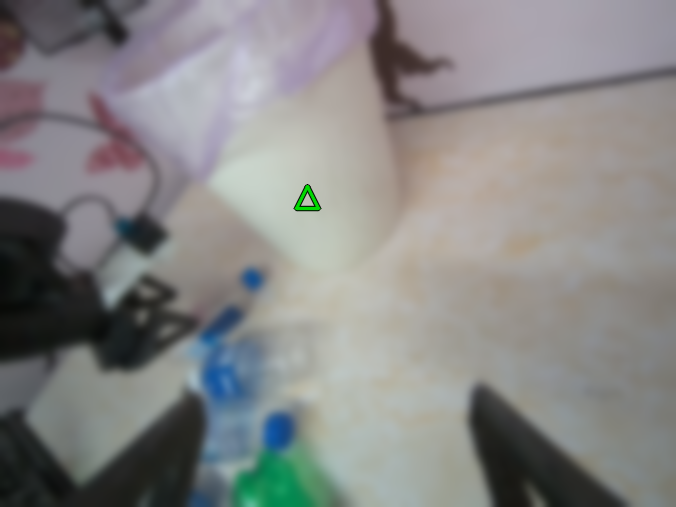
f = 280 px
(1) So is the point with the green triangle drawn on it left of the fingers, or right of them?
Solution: Left.
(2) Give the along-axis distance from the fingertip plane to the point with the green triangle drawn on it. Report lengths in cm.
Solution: 22.7 centimetres.
